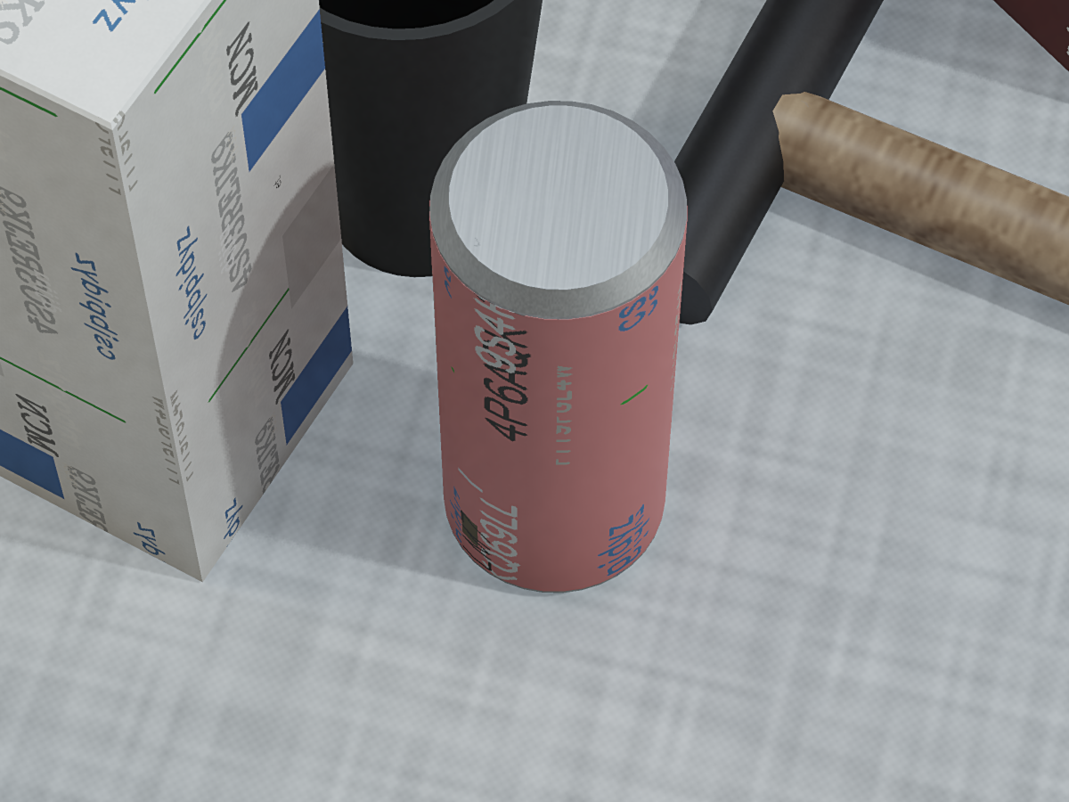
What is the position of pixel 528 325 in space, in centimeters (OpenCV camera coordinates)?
(-0.1, -1.5, 65.3)

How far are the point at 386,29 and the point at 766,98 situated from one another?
133mm

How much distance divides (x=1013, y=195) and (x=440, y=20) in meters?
0.147

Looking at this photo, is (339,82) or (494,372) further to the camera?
(339,82)

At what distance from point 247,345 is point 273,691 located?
3.41 inches

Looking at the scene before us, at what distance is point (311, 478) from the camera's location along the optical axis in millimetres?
778

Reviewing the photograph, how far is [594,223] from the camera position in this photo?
655mm

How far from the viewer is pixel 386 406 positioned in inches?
31.02

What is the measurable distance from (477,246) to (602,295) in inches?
1.08

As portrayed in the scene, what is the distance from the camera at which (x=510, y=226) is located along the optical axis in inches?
25.78

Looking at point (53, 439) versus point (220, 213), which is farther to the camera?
point (53, 439)

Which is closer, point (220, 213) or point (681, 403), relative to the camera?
point (220, 213)

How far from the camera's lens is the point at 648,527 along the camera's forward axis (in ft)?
2.475

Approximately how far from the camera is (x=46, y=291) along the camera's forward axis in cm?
67.4

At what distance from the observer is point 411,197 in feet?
2.519

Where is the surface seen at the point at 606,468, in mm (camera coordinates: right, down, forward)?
(16, 15, 709)

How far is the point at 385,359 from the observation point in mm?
795
